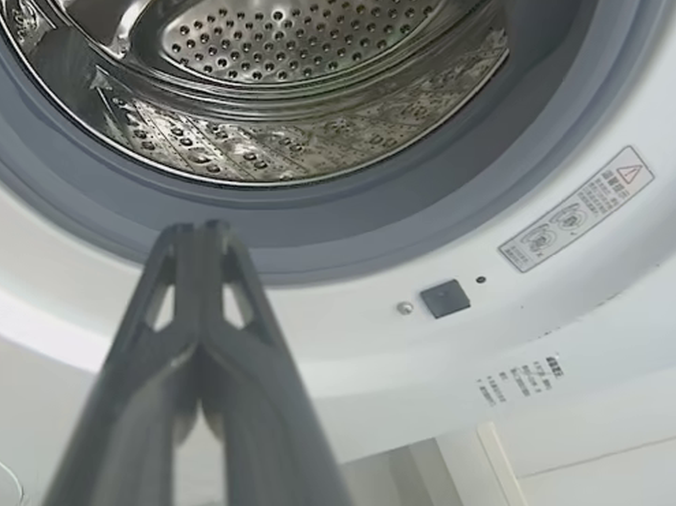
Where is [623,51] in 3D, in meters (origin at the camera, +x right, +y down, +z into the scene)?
(0.121, -0.088, 0.308)

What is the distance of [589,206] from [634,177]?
0.024m

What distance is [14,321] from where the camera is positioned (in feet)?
1.272

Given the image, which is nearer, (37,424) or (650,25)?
(650,25)

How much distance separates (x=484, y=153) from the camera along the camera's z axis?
1.231ft

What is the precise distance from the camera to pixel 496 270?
0.384m

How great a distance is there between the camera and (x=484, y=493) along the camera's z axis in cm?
200.3

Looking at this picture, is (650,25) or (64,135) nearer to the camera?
(650,25)

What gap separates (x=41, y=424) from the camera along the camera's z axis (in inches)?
17.11

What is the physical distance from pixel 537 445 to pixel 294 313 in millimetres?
1665

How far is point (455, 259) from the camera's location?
1.243 feet

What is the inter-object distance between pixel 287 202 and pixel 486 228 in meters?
0.123

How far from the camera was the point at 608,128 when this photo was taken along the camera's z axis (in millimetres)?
333

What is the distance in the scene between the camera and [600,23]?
30.4cm

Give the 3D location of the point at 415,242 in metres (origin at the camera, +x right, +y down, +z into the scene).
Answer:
(0.040, -0.006, 0.372)

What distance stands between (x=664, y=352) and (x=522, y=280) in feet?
0.279

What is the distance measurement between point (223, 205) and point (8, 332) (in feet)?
0.503

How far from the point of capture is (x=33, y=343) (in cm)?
39.2

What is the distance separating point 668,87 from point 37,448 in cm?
43.2

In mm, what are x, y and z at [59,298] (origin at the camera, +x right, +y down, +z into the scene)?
(-168, 29, 389)

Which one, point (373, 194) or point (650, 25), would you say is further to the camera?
point (373, 194)
